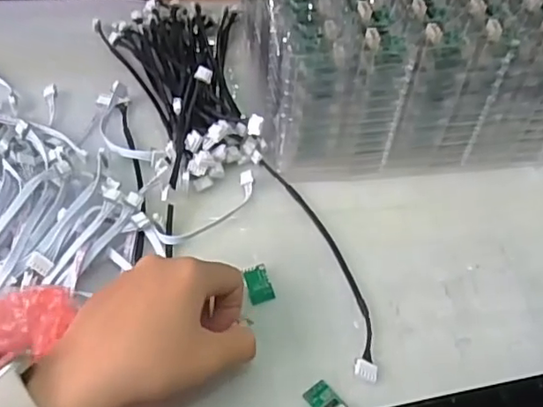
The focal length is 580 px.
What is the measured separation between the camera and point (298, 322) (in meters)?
0.38

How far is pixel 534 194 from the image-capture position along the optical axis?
18.48 inches

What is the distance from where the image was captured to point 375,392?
1.152 ft

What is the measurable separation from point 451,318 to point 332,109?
0.562 ft

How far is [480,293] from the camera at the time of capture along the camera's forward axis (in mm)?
405

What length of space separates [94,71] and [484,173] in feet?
1.15

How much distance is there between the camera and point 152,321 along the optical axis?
289 mm

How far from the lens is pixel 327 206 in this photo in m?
0.44

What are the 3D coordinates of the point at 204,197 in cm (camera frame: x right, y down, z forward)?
(-5.1, -0.4, 43.8)

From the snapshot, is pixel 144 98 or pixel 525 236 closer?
pixel 525 236

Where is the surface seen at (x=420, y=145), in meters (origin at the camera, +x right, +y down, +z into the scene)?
(0.121, -0.047, 0.472)

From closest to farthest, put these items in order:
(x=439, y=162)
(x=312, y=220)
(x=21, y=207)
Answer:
(x=21, y=207) → (x=312, y=220) → (x=439, y=162)

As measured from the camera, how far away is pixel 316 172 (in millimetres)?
462

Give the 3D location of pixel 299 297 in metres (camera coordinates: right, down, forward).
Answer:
(0.019, 0.064, 0.395)

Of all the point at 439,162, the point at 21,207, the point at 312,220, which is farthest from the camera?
the point at 439,162

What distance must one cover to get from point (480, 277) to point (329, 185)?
131 mm

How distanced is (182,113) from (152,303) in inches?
7.94

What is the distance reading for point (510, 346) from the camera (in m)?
0.38

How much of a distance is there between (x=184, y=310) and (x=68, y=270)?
0.11 metres

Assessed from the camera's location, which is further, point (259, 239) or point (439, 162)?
point (439, 162)

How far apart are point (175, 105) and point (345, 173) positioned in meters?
0.15

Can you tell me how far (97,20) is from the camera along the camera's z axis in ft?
1.81

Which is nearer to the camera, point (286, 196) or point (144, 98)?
point (286, 196)
